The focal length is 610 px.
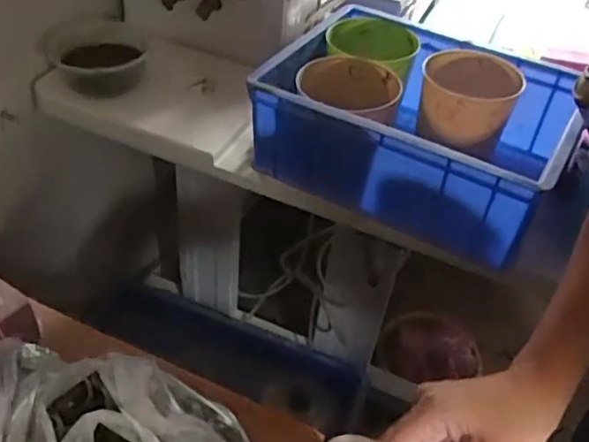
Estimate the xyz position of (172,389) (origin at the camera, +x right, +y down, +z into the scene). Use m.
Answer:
(-0.098, 0.135, 0.489)

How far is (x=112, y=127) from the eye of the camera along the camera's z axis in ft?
2.61

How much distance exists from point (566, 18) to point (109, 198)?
90.0 centimetres

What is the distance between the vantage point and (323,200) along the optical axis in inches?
27.83

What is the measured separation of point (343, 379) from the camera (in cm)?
117.8

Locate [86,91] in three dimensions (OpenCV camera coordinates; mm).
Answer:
(-278, -173, 816)

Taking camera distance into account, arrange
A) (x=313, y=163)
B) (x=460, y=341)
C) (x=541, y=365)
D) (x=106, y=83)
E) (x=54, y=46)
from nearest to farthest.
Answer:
(x=541, y=365) < (x=313, y=163) < (x=106, y=83) < (x=54, y=46) < (x=460, y=341)

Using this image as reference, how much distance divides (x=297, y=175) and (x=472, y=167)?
8.26 inches

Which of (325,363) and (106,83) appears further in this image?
(325,363)

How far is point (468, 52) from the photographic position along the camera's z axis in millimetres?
718

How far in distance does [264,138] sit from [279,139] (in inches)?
0.78

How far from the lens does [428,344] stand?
4.266ft

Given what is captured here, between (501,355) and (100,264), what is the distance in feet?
3.02

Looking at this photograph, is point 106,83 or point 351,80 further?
point 106,83

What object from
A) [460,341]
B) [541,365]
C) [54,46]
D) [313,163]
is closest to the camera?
[541,365]

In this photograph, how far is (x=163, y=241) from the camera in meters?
1.27

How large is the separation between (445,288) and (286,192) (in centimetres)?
75.1

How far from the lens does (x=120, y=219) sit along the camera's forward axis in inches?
46.65

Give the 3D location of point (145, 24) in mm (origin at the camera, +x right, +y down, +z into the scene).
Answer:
(-226, -297, 924)

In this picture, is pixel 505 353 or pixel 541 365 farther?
pixel 505 353

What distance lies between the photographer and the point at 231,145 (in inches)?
31.02

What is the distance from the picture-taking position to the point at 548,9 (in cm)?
117.1

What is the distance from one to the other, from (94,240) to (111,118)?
0.43 metres
